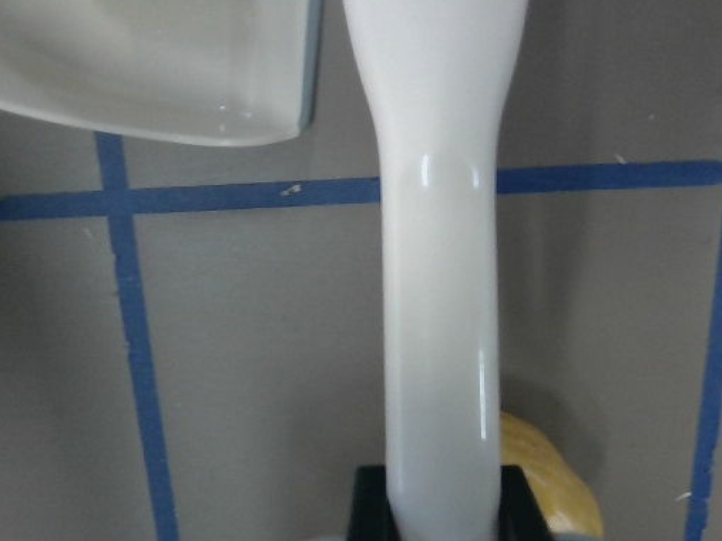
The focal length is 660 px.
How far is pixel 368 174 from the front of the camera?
0.25 metres

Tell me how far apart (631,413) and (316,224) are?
157mm

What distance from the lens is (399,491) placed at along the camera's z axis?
13.6 cm

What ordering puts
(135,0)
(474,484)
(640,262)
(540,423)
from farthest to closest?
1. (540,423)
2. (640,262)
3. (135,0)
4. (474,484)

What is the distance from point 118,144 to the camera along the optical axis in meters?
0.25

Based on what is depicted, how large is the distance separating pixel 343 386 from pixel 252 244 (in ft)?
0.23

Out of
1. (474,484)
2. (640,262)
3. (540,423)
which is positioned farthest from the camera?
(540,423)

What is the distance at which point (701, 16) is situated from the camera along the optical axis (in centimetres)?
23.3

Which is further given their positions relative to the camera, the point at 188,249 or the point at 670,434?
the point at 670,434

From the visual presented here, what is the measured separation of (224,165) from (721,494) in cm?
25.9

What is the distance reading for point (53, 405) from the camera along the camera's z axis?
28.0 cm

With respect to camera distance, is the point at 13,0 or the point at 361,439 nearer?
the point at 13,0

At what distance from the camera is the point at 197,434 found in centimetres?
28.4

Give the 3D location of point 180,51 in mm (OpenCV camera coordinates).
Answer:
(-64, -77, 236)

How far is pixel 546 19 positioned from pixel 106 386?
8.84 inches

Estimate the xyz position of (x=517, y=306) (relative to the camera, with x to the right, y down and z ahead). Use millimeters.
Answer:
(63, 15, 266)

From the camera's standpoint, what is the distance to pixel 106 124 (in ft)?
0.75

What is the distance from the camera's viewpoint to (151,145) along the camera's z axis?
0.817 feet

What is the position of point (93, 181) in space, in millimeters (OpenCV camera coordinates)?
(-101, -34, 254)

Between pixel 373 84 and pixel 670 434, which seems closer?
pixel 373 84

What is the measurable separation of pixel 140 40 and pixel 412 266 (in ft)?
0.51

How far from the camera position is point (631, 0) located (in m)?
0.23

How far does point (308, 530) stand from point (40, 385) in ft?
0.43
